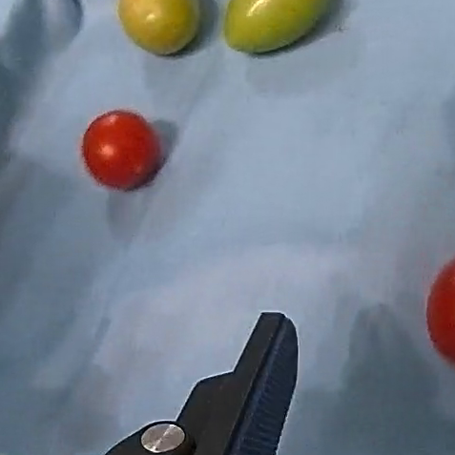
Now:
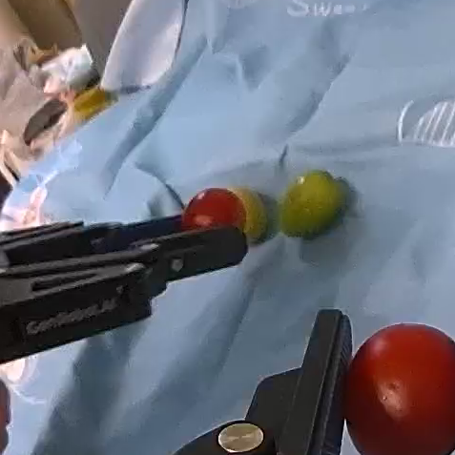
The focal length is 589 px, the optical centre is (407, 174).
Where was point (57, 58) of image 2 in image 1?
out of view
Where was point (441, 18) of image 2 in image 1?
out of view
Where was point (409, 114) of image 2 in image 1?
out of view
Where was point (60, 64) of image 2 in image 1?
out of view
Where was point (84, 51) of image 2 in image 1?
out of view
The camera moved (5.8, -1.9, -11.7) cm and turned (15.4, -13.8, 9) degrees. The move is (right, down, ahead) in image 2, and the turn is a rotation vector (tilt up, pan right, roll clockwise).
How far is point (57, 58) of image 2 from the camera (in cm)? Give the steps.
In image 1: out of view, so can't triangulate
Depth ~ 85.5 cm
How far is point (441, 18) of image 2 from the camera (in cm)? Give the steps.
In image 1: out of view, so can't triangulate
Depth ~ 50.5 cm
